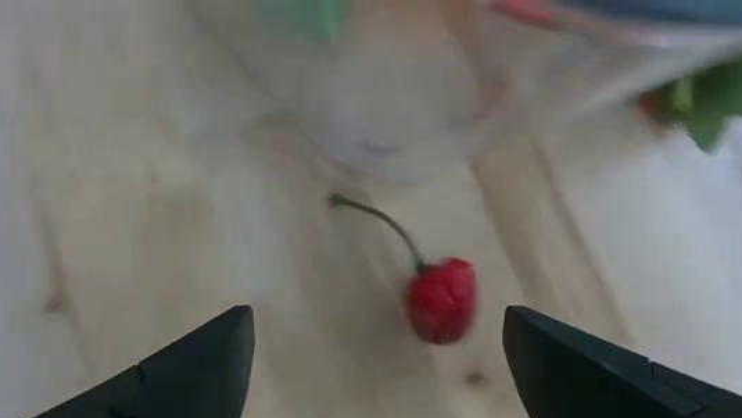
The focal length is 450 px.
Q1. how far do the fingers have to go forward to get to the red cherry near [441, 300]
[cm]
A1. 0.9

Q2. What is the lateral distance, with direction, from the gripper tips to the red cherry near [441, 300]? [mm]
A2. right by 13

